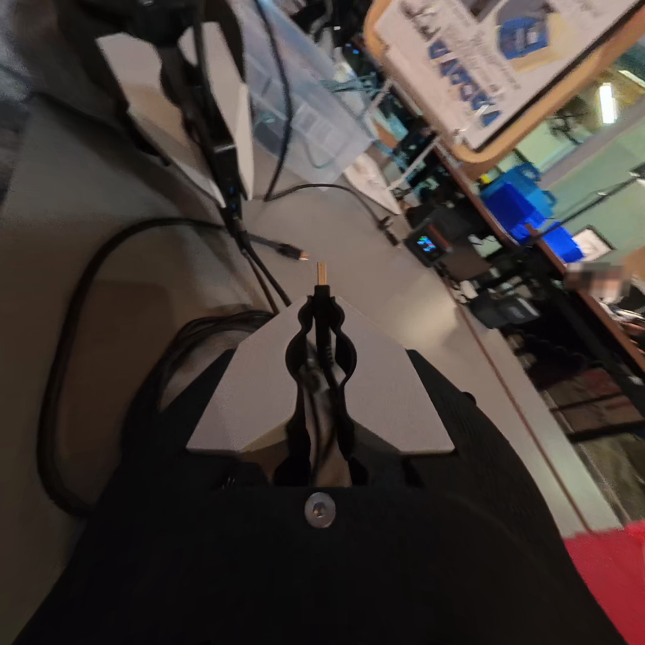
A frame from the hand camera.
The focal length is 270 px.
need distance the surface at (262, 170) to the hub at (223, 157)
A rough figure will do.
The surface at (262, 170) and the hub at (223, 157) are 24 cm apart.
Camera-to-surface at (262, 170) range? A rough figure will do.
The distance from the camera to the surface at (262, 170) is 34 cm.
So how far away from us is the hub at (223, 157) in this picture? A rough figure will do.
In this image, the depth of the hub at (223, 157) is roughly 13 cm.
Which one is farther, camera-wise: the surface at (286, 196) or the surface at (123, 233)?
For the surface at (286, 196) versus the surface at (123, 233), the deeper object is the surface at (286, 196).
The surface at (581, 358) and the surface at (591, 109): which is further from the camera?
Of the surface at (581, 358) and the surface at (591, 109), the one farther from the camera is the surface at (591, 109).
Now determine: the surface at (341, 273) or the surface at (586, 424), which is farther from the camera?
Ranking the surface at (341, 273) and the surface at (586, 424) by depth, the farther comes out as the surface at (586, 424).
